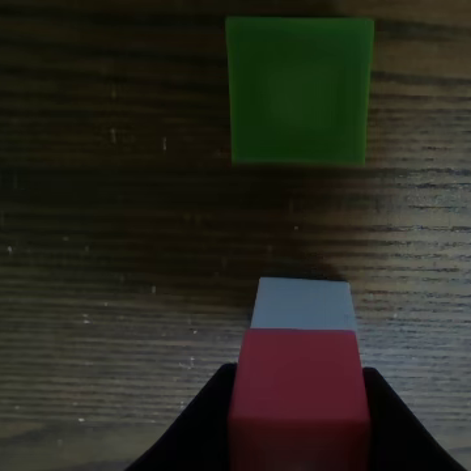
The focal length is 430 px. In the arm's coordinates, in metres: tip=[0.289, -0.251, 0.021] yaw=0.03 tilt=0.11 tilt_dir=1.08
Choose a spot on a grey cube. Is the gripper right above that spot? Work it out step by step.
Grey cube: pixel (302, 304)
Where the gripper would land: (294, 318)
Gap right in the image: about 0.002 m
Gap up in the image: about 0.013 m
Image right, in the arm's axes = (cos(yaw), sin(yaw)) = (cos(0.03), sin(0.03)) = (1.000, 0.030)
Image up, in the arm's axes = (-sin(yaw), cos(yaw)) = (-0.030, 1.000)
Move = gap right * image right + gap up * image up = 0.002 * (1.000, 0.030) + 0.013 * (-0.030, 1.000) = (0.002, 0.013) m
Target = tip + move = (0.289, -0.251) + (0.002, 0.013) = (0.291, -0.238) m
Distance to move = sqrt(0.002^2 + 0.013^2) = 0.013 m
Lined up (within 0.02 m)? 0.013 < 0.02, so yes
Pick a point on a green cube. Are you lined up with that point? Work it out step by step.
Green cube: pixel (300, 89)
Where the gripper would land: (294, 318)
Gap right in the image: about 0.002 m
Gap up in the image: about 0.065 m
Image right, in the arm's axes = (cos(yaw), sin(yaw)) = (cos(0.03), sin(0.03)) = (1.000, 0.030)
Image up, in the arm's axes = (-sin(yaw), cos(yaw)) = (-0.030, 1.000)
Move = gap right * image right + gap up * image up = 0.002 * (1.000, 0.030) + 0.065 * (-0.030, 1.000) = (0.000, 0.065) m
Target = tip + move = (0.289, -0.251) + (0.000, 0.065) = (0.289, -0.186) m
Distance to move = sqrt(0.000^2 + 0.065^2) = 0.065 m
Lined up (within 0.02 m)? 0.065 >= 0.02, so no
